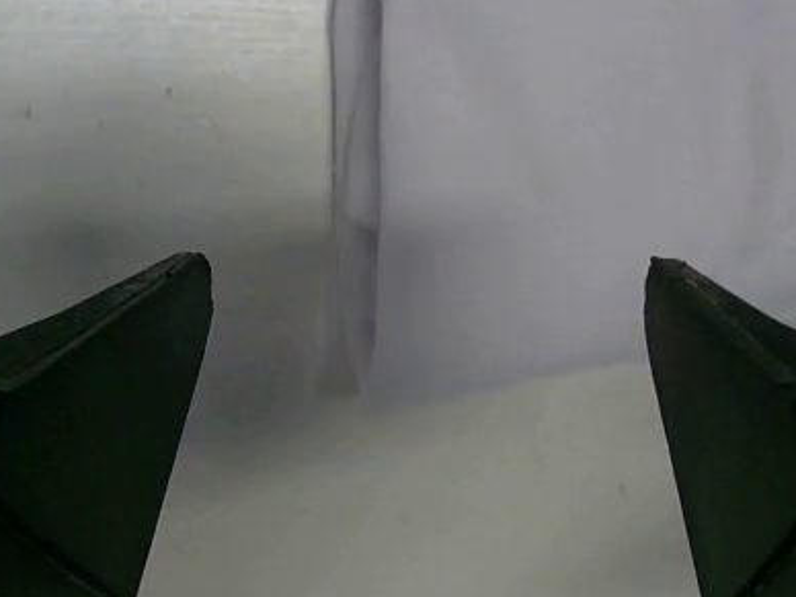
(1) How far would my fingertips travel in a straight line to get to the white cloth at <653, 13>? (Unit: centimeters)
Solution: About 17.7 centimetres.
